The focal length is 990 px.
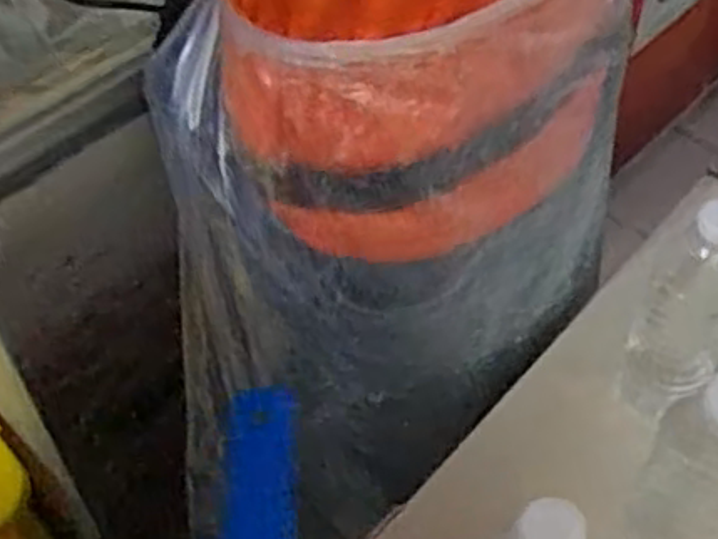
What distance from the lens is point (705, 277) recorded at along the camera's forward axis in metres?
0.576

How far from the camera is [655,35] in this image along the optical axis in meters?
1.595

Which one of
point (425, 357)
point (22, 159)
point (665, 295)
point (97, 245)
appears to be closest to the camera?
point (665, 295)

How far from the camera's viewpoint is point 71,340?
91.3cm

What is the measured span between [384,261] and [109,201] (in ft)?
1.091

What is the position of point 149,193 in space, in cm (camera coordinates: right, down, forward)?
(-17.4, -6.3, 82.8)

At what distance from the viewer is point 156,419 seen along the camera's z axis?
98.5 cm

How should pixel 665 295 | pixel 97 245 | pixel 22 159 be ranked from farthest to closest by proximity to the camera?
pixel 97 245, pixel 22 159, pixel 665 295

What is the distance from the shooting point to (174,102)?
24.12 inches

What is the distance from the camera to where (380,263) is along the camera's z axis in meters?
0.582

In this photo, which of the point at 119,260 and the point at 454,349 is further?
the point at 119,260

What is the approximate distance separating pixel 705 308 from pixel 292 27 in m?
0.295

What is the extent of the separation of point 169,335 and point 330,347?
0.337 m

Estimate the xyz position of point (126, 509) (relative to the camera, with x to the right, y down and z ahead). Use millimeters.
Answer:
(-245, 253, 1050)

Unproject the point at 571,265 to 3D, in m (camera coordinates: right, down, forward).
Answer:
(0.149, -0.003, 0.686)

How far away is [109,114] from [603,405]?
42.6 centimetres

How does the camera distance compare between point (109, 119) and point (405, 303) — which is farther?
point (109, 119)

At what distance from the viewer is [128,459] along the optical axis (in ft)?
3.331

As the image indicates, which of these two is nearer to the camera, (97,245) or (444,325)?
(444,325)

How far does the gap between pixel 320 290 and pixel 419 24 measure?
0.194 metres

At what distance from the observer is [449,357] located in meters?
0.658

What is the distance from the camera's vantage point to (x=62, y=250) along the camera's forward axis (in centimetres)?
84.4

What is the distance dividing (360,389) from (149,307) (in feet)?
1.048
